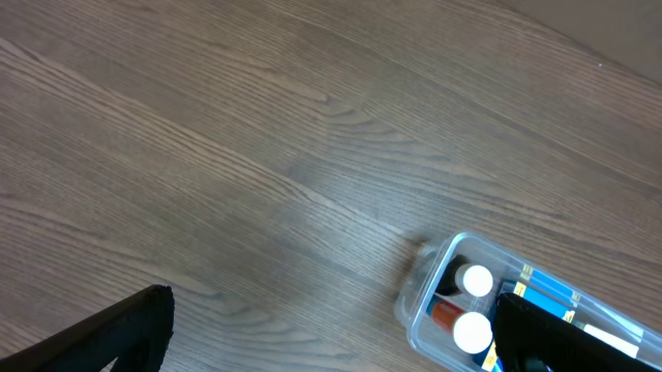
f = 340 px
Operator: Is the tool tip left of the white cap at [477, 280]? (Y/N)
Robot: Y
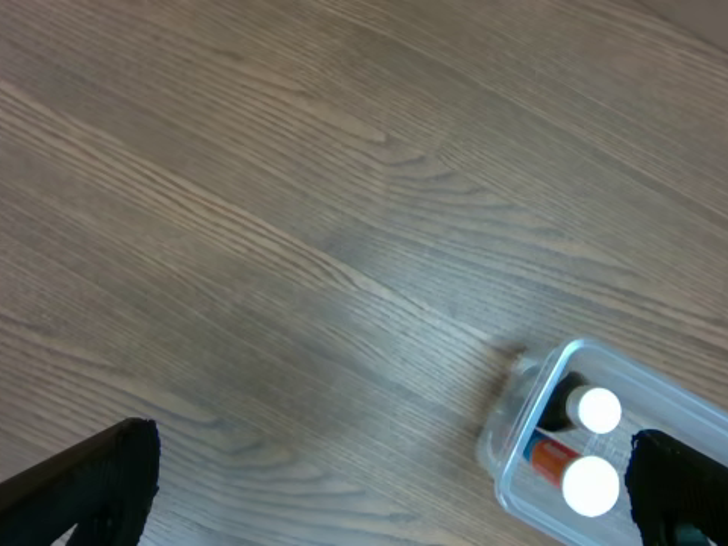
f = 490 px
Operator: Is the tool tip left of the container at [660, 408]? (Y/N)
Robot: Y
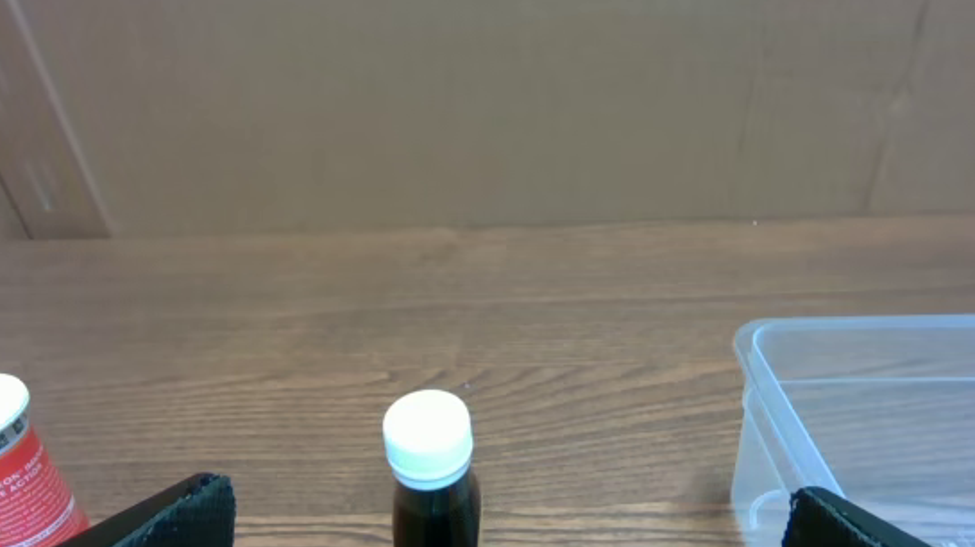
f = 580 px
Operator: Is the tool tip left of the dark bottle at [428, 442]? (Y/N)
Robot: N
